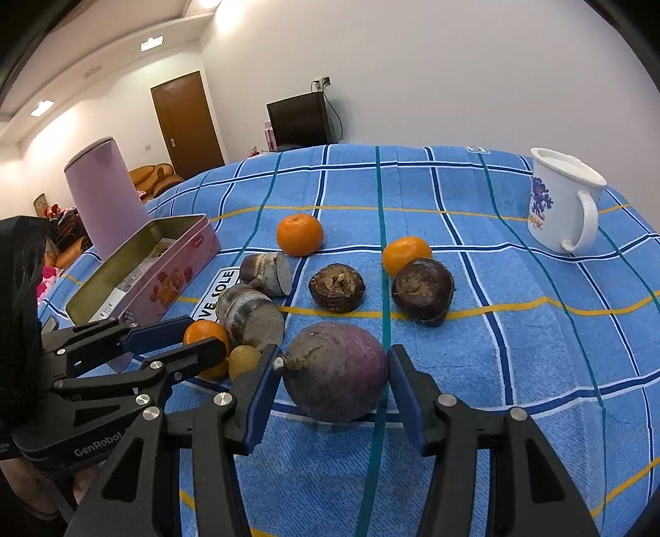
- What's the depth of point <176, 151> in this frame, in inches?
- 124.3 inches
- Relative to the camera, is point <269, 486> nearer than point <475, 226>?
- yes
- What's the straight distance from point <269, 486> over to point <477, 364>, in inches?
- 5.3 inches
